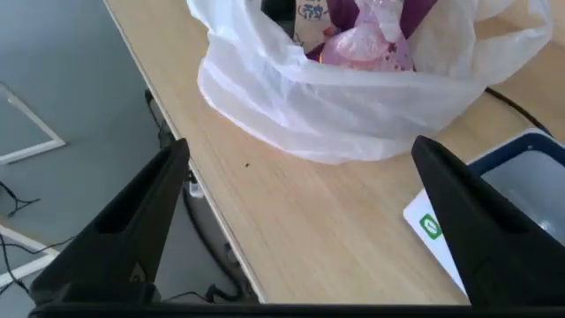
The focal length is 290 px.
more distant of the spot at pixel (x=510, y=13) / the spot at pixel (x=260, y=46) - the spot at pixel (x=510, y=13)
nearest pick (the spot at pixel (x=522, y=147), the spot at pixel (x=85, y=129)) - the spot at pixel (x=522, y=147)
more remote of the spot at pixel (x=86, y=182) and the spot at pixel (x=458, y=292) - the spot at pixel (x=86, y=182)
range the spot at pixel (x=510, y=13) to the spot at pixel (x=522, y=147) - 21 centimeters
